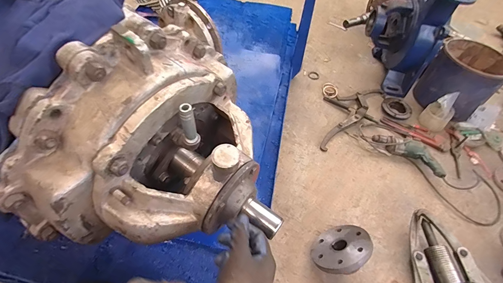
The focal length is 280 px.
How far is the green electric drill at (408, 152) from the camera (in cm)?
119.3
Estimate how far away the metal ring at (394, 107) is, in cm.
137.7
